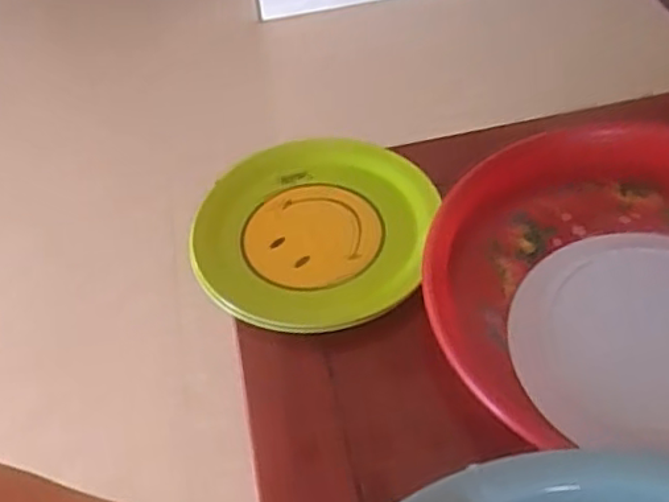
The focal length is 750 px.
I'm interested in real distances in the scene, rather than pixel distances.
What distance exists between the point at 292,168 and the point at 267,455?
0.25m

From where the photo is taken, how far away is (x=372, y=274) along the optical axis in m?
0.56

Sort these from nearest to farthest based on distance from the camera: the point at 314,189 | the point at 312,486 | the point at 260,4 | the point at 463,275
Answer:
1. the point at 312,486
2. the point at 463,275
3. the point at 314,189
4. the point at 260,4

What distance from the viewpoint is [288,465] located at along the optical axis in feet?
1.62

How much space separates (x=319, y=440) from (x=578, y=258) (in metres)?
0.23

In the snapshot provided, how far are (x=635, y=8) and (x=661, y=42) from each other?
14.1 cm

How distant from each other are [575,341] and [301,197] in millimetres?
243

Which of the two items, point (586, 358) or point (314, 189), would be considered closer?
point (586, 358)

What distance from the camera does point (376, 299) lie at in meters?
0.55

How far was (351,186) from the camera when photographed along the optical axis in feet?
2.05

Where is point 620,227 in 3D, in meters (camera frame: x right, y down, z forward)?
(0.220, -0.018, 0.581)

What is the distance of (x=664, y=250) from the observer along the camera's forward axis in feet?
1.78

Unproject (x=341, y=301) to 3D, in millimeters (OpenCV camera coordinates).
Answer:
(5, 37, 552)

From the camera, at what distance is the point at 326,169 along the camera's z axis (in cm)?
63.6

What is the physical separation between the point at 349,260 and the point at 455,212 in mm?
89

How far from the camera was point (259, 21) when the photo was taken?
227.1cm

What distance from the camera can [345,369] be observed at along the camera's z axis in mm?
522

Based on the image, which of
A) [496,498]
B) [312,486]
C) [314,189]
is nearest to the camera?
[496,498]

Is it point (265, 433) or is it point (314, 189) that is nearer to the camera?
point (265, 433)

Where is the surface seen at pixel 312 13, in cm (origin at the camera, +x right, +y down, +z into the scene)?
(-6.7, -70.7, 222.2)

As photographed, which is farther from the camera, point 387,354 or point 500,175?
point 500,175

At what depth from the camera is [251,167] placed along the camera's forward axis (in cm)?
63.7

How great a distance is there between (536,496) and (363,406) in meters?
0.17
